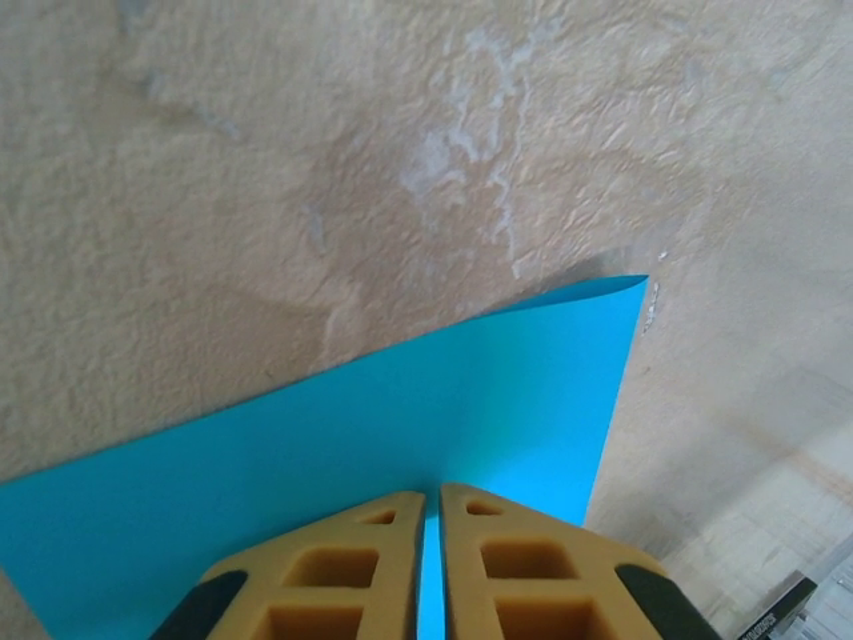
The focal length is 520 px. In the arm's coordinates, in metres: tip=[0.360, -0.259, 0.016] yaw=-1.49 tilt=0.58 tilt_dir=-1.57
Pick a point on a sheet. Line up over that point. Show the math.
Sheet: at (453, 400)
Going straight down, the gripper lands at: (425, 506)
Error right in the picture ≈ 0.003 m
Error up in the picture ≈ 0.024 m
Picture right, in the arm's axes = (cos(yaw), sin(yaw)) = (cos(-1.49), sin(-1.49)) = (0.081, -0.997)
Picture up, in the arm's axes = (-sin(yaw), cos(yaw)) = (0.997, 0.081)
Move = error right × picture right + error up × picture up = 0.003 × (0.081, -0.997) + 0.024 × (0.997, 0.081) = (0.024, -0.001) m
Goal = tip + move = (0.360, -0.259) + (0.024, -0.001) = (0.384, -0.260) m
Length of the move = √(0.024² + (-0.001)²) = 0.024 m
Lined up before moving (within 0.02 m)? 0.024 ≥ 0.02, so no
